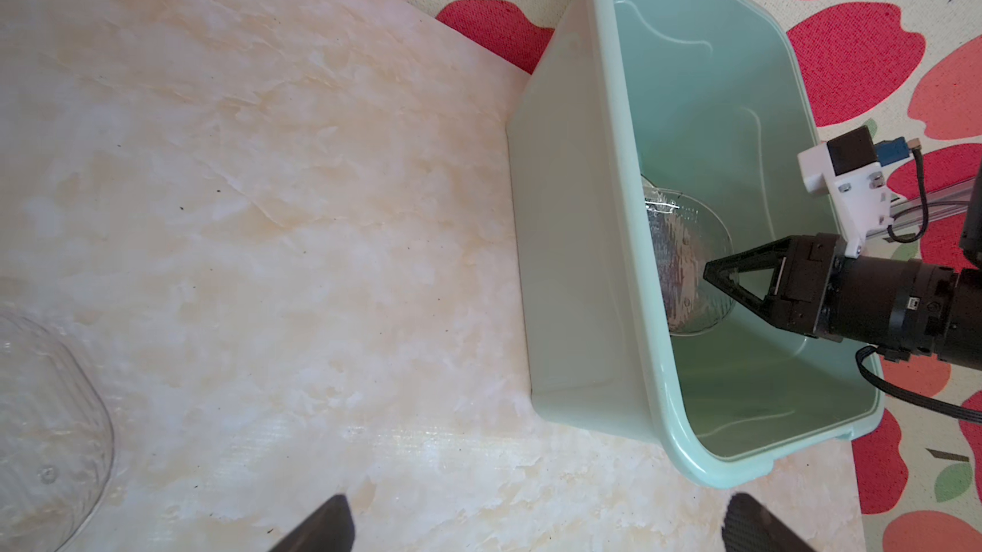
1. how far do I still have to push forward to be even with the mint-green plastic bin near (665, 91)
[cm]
Roughly 41.1 cm.
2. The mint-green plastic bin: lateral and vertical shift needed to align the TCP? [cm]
Correction is 14.4 cm right and 8.4 cm up.
